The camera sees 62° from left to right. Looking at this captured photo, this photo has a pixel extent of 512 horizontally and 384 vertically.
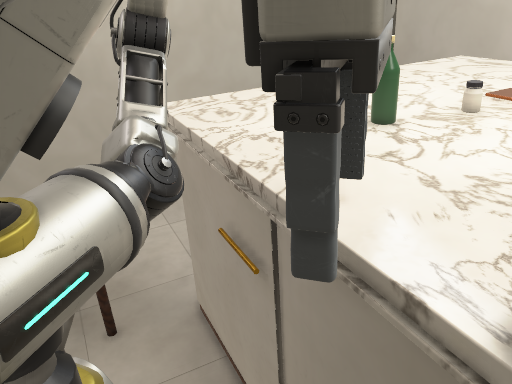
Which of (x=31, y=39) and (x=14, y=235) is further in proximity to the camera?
(x=14, y=235)

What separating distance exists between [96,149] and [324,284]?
2.463 metres

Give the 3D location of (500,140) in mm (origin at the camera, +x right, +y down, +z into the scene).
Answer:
(604, -127, 1049)

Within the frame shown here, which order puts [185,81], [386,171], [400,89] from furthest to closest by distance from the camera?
[185,81] > [400,89] > [386,171]

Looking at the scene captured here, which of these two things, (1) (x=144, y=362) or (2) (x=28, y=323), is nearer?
(2) (x=28, y=323)

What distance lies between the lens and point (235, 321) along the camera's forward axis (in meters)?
1.435

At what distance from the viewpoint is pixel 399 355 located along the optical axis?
64.2 centimetres

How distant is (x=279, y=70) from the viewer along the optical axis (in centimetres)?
17.1

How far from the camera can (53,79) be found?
28.7 cm

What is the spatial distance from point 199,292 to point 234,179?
97.1 centimetres

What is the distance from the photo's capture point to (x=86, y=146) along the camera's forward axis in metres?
2.858

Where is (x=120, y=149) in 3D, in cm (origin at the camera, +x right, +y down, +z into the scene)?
(-17.4, -5.5, 54.6)

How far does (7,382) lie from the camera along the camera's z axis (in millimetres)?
378

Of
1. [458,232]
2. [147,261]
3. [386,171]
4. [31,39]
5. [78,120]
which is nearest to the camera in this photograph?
[31,39]

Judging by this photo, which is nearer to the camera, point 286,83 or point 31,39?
point 286,83

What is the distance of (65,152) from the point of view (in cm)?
281.2

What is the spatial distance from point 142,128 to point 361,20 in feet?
1.474

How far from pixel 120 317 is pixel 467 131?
1613 mm

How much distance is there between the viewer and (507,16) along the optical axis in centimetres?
260.0

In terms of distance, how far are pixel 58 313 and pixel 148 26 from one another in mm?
489

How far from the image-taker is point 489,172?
880mm

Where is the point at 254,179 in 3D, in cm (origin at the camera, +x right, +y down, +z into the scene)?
(-0.3, -2.7, 93.0)

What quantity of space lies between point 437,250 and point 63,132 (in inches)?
104.69
